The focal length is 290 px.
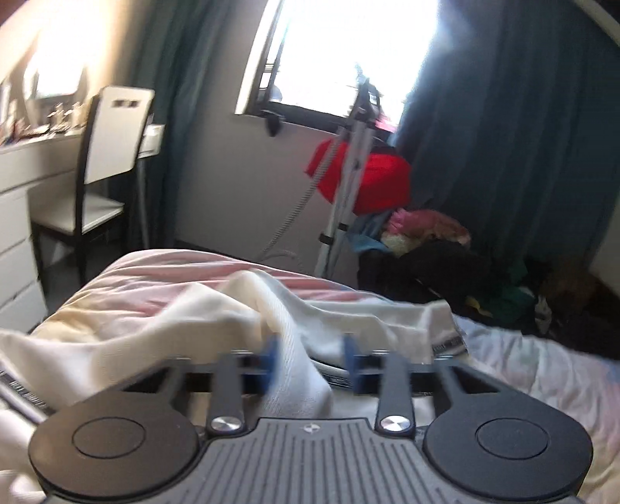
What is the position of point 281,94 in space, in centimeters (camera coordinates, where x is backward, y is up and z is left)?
(-138.0, 96.4, 16.7)

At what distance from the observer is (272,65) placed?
128.0cm

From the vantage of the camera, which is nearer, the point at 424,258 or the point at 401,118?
the point at 424,258

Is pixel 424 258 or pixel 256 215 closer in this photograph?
pixel 424 258

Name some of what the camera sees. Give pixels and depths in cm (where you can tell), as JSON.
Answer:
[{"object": "chair", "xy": [112, 155], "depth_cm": 85.3}, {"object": "garment", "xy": [217, 310]}, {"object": "window", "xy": [349, 54]}]

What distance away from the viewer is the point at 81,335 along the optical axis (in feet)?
0.76

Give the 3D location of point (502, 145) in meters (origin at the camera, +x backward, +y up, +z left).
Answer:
(-1.101, 0.612, -0.944)

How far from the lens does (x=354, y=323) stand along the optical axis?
353 mm

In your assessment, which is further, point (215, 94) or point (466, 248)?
point (215, 94)

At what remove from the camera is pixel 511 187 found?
118.9 centimetres

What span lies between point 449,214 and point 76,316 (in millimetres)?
1460

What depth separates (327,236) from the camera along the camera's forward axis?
96.2cm

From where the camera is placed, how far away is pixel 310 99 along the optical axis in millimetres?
1358

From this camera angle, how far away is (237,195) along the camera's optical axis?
1508 millimetres

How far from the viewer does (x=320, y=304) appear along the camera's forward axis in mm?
378

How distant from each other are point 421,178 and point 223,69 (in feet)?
3.89

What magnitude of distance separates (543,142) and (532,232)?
50.8 centimetres

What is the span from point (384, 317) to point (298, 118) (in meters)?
1.26
